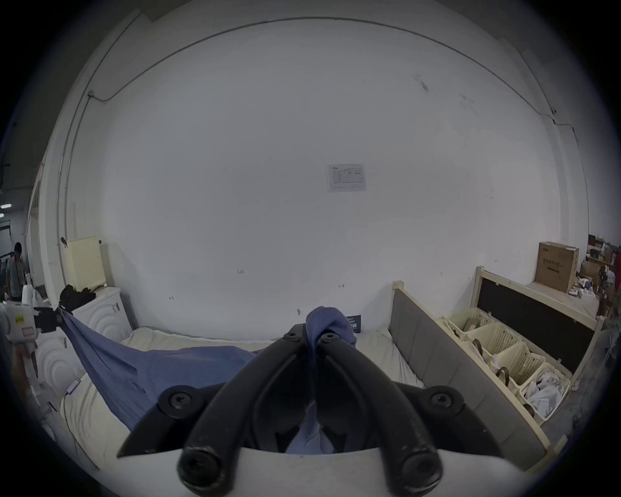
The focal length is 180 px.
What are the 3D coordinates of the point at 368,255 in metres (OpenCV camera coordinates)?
(0.345, 0.042, 1.066)

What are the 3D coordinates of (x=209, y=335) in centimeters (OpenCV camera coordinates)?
(-74.7, 63.8, 112.8)

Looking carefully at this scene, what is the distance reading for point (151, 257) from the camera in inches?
41.07

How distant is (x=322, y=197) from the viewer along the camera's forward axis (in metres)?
1.01

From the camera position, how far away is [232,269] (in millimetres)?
1063

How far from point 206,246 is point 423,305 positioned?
1522 millimetres

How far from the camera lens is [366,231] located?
1.04 meters

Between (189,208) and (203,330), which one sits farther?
(203,330)

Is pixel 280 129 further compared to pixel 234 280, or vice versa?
pixel 234 280

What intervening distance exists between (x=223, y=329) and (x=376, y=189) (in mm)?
1370

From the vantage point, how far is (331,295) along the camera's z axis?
3.611ft

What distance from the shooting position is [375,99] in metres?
0.90

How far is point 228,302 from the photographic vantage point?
1094 mm

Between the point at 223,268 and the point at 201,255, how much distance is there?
0.18m

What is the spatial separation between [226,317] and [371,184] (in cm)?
125.8

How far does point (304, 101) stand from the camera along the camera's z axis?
90.3 centimetres

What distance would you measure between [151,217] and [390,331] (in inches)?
70.49

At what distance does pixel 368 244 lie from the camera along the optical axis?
1.06 meters

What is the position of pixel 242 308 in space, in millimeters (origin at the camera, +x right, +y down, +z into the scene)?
(-444, 390, 1101)

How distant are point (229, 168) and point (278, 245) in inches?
21.84
